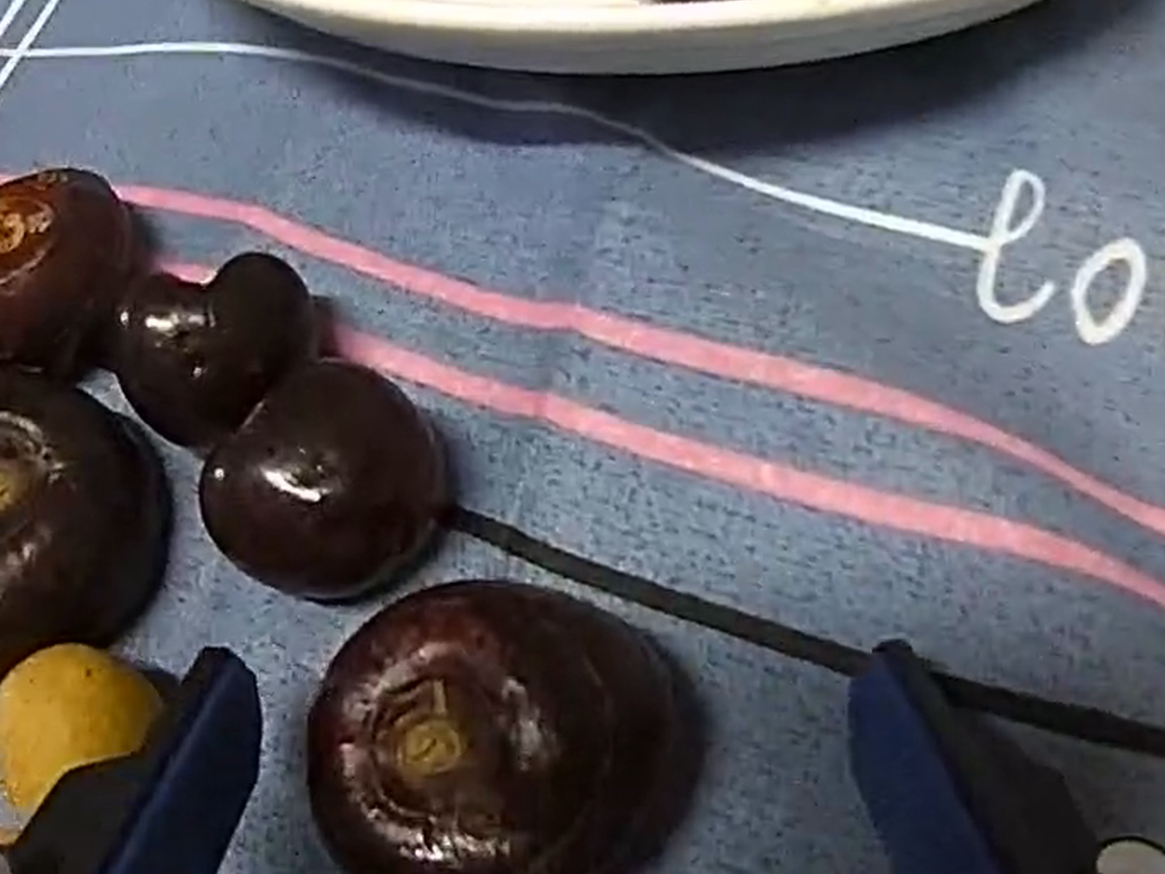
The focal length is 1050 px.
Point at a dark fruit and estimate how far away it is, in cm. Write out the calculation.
Pixel: (331, 489)
Edge pixels: (248, 573), (411, 404)
Span in pixels = √((411 - 248)² + (573 - 404)²) = 235 px
Physical span ≈ 3.1 cm
Distance from the camera = focal length × physical span / span in pixels = 1050 × 3.1 / 235 = 13.9 cm
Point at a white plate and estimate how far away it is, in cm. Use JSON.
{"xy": [539, 14], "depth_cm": 13.8}
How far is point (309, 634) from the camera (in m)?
0.138
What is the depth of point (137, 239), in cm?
17.8
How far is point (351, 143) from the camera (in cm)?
18.2
